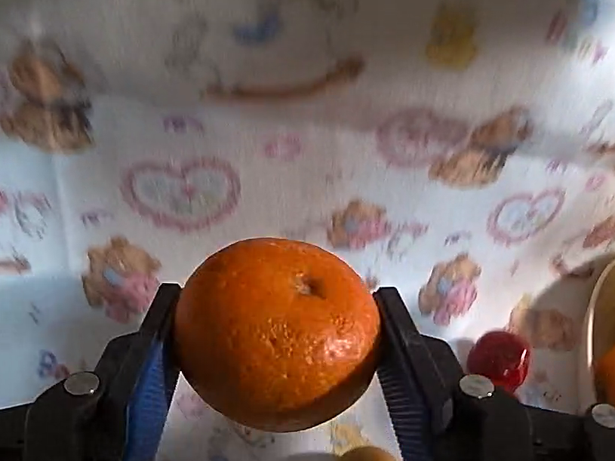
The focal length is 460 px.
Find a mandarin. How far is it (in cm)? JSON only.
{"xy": [278, 327], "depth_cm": 8.3}
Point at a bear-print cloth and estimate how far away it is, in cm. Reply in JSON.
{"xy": [471, 72], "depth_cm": 8.7}
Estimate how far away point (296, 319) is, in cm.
8.4
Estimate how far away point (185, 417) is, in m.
0.12
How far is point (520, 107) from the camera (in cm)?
9.2
